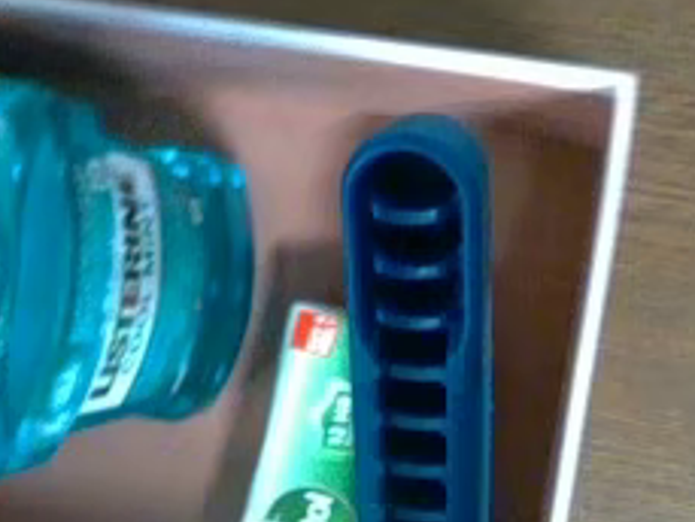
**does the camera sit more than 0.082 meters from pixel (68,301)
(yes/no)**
yes

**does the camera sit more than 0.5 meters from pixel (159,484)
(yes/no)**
no

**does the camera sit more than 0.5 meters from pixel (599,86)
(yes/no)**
no

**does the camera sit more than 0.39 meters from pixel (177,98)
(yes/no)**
no

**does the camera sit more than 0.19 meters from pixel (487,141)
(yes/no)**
yes

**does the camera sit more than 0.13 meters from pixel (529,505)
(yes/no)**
yes

